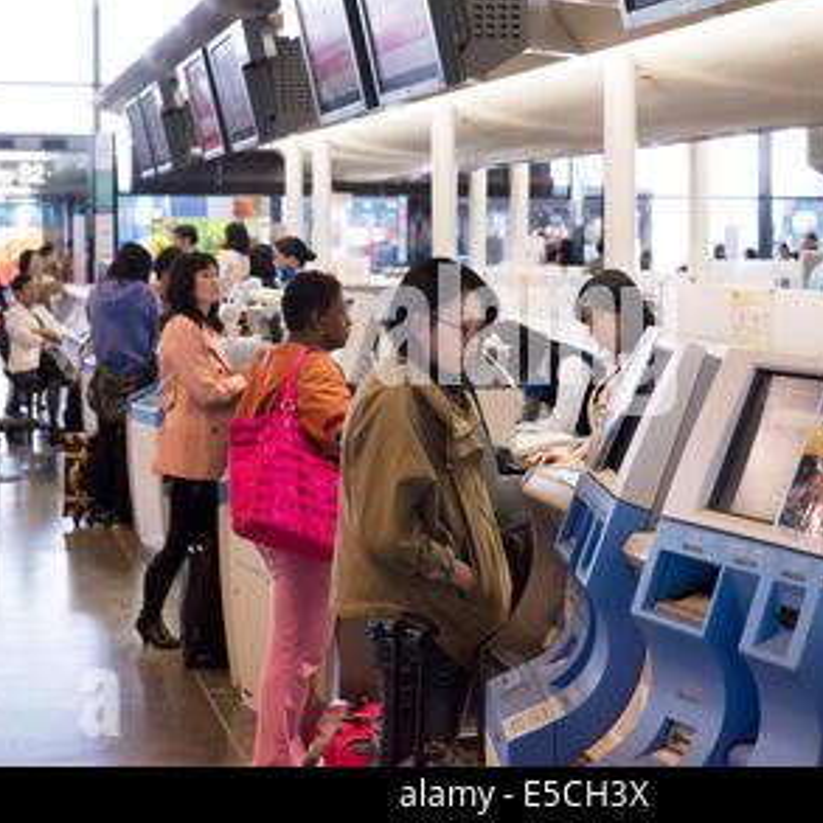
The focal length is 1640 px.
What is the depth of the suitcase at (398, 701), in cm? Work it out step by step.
Edge pixels: (398, 618), (408, 765)
True size ≈ 32.2 cm
Size in the image = √((408 − 398)² + (765 − 618)²) = 147 px
Distance from the camera = focal length × true size / size in the image = 1640 × 32.2 / 147 = 359.2 cm
